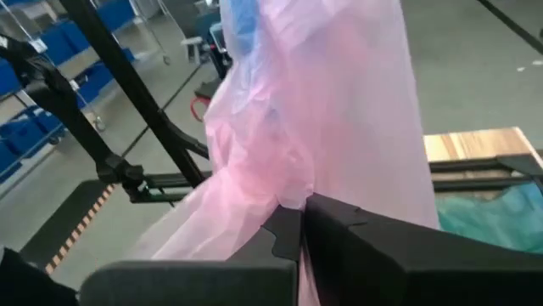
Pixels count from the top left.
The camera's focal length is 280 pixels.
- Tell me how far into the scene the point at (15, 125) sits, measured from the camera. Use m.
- 2.74 meters
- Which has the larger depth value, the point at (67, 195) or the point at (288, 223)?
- the point at (67, 195)
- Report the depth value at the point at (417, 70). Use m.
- 2.30 meters
